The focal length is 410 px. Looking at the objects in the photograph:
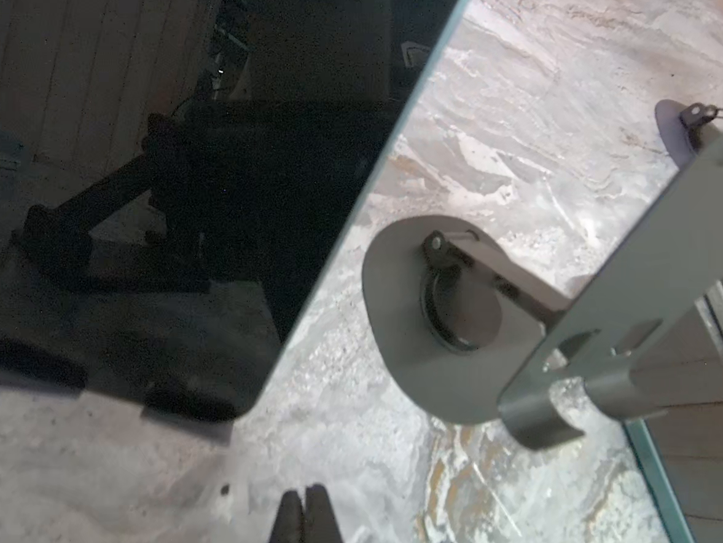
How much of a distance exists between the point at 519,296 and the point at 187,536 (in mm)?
121

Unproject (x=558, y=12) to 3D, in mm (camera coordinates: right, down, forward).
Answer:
(142, -179, 333)

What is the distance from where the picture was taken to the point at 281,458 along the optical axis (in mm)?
126

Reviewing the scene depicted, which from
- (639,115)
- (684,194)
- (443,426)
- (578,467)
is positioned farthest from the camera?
(639,115)

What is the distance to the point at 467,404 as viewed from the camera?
163 millimetres

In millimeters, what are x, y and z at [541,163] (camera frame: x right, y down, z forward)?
(97, -55, 247)

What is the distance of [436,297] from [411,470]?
0.06 m

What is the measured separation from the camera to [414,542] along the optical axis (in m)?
0.14

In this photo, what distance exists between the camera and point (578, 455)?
0.18m

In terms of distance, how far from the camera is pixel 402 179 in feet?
0.64

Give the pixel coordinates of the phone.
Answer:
(108, 118)

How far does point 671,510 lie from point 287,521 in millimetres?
172

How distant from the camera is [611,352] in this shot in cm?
13.9

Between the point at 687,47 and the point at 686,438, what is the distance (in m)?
0.36

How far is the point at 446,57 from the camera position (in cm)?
24.9

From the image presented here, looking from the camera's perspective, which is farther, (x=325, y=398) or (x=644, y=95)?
(x=644, y=95)

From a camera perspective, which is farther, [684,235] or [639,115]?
[639,115]

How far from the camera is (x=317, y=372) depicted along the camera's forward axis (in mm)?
142
